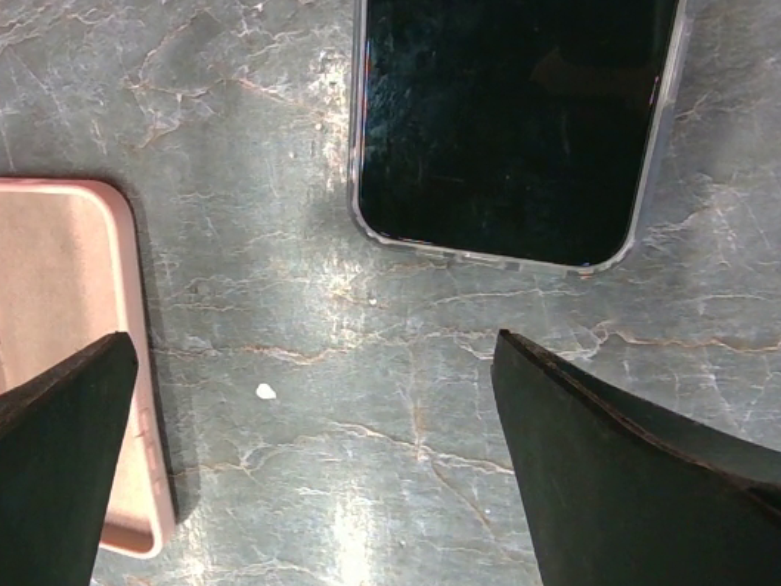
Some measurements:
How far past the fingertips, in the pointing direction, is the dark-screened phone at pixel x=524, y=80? 0.049 metres.
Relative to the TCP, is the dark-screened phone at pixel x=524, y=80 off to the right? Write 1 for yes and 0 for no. 1
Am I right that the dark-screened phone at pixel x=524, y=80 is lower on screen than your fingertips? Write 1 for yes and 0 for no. 0.
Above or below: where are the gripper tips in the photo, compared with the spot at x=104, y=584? Above.
